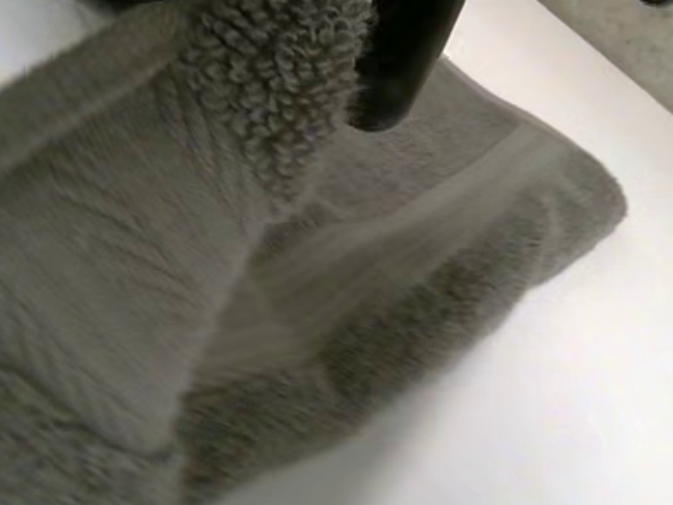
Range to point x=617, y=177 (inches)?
17.1 inches
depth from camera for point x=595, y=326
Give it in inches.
11.7 inches
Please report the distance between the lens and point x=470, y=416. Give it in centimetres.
22.7 centimetres
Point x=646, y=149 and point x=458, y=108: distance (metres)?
0.233 metres
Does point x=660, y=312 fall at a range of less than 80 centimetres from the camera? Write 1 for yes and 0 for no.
1
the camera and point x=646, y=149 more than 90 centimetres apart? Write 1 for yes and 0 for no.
0
